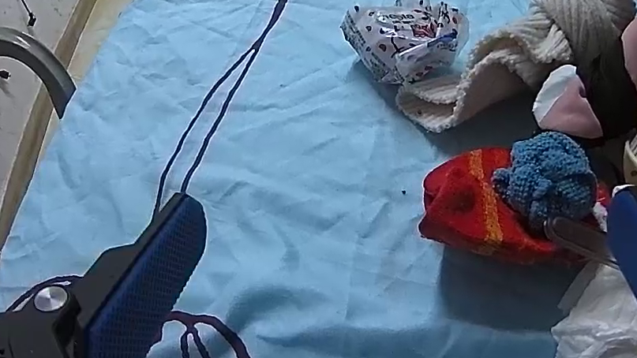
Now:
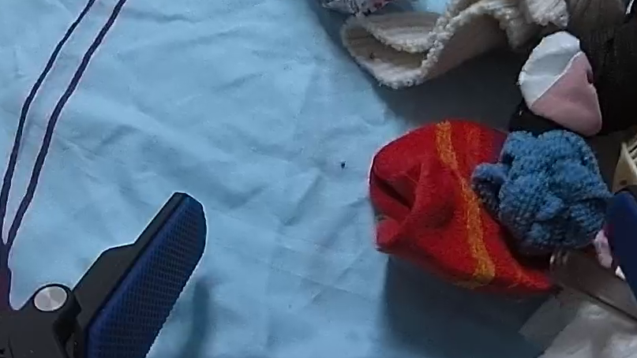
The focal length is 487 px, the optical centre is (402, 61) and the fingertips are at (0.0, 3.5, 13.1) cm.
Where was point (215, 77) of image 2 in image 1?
[304, 144]
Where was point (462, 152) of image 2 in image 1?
[488, 167]
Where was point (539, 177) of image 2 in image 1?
[530, 166]
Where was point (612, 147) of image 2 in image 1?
[618, 147]
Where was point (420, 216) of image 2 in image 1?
[440, 201]
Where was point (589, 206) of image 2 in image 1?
[572, 181]
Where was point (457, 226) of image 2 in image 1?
[477, 212]
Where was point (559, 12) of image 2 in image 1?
[560, 49]
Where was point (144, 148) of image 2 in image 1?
[254, 196]
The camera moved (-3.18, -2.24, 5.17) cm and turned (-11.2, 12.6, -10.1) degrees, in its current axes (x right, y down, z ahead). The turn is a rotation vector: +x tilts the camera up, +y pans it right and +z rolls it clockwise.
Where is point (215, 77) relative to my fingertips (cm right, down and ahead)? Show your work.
In image 1: (304, 144)
Lens distortion: small
With the camera's turn undone = (304, 144) rotated by (11.2, -12.6, 10.1) degrees = (182, 21)
Disparity in y = 21 − 77 = -56 px
Pixels from centre = 21 − 61 = -40 px
Depth = (focal length × move down − pixels from centre × move ahead) ÷ disparity = (487 × (-2.24) − (-40) × 5.17) ÷ (-56) = (-1090.88 − (-206.8)) ÷ (-56) = -884.08 ÷ (-56) = 15.8 cm
Right of the camera ≈ -6.4 cm
Down from the camera ≈ 0.6 cm
From the fingertips = (right, down, depth) − fingertips = (-6.4, 0.6, 15.8) − (0.0, 3.5, 13.1) = (-6.4, -2.9, 2.7) cm
Would the fingertips close on that exact spot? no
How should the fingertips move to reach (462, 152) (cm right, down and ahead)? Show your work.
In image 1: (488, 167)
Lens distortion: small
With the camera's turn undone = (488, 167) rotated by (11.2, -12.6, 10.1) degrees = (369, 73)
Disparity in x = 369 − 462 = -93 px
Pixels from centre = 369 − 402 = -33 px
Depth = (focal length × move right − pixels from centre × move ahead) ÷ disparity = (487 × (-3.18) − (-33) × 5.17) ÷ (-93) = (-1548.66 − (-170.61)) ÷ (-93) = -1378.05 ÷ (-93) = 14.8 cm
Right of the camera = (x − centre x) × depth ÷ focal length = (462 − 402) × 14.8 ÷ 487 = 1.8 cm
Down from the camera = (y − centre y) × depth ÷ focal length = (152 − 61) × 14.8 ÷ 487 = 2.8 cm
From the fingertips = (right, down, depth) − fingertips = (1.8, 2.8, 14.8) − (0.0, 3.5, 13.1) = (1.8, -0.7, 1.7) cm
Would the fingertips close on that exact spot? no
